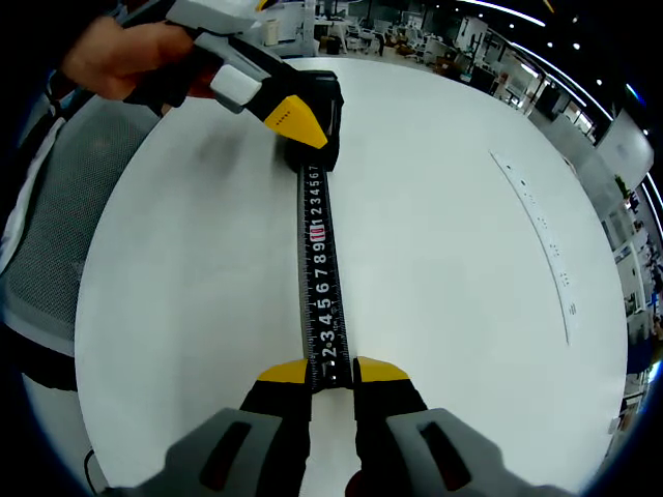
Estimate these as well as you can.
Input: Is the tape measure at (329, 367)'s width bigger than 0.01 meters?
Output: Yes
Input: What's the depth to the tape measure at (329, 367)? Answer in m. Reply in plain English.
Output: The tape measure at (329, 367) has a depth from the camera of 0.106 meters.
